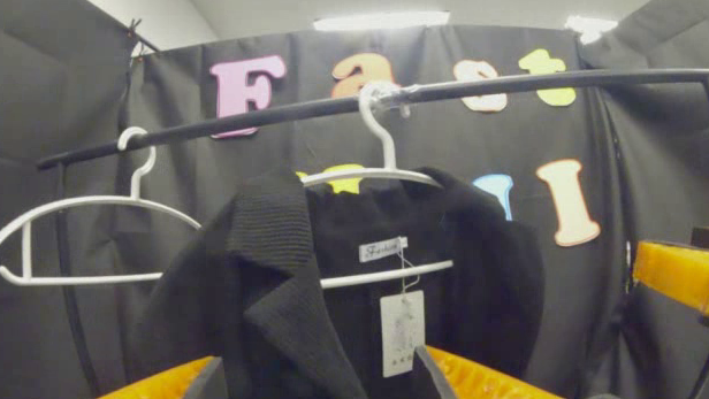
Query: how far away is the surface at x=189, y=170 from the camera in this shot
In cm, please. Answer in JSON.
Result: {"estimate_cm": 112.7}
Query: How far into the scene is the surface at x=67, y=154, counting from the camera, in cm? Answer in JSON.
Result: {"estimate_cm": 40.4}
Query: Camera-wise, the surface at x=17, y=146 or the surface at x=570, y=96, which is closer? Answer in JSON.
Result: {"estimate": "surface at x=17, y=146"}
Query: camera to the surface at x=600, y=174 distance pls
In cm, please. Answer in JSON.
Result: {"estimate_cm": 97.0}
